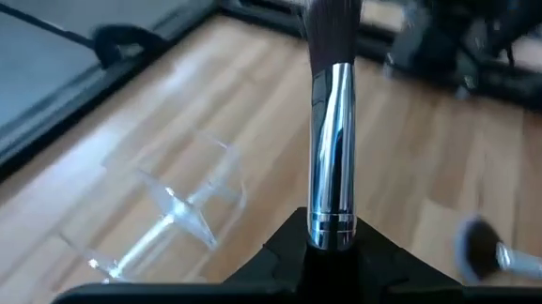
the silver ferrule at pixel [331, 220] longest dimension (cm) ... 4.6
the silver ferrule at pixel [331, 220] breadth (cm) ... 1.1
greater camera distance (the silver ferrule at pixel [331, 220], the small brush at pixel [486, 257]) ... small brush
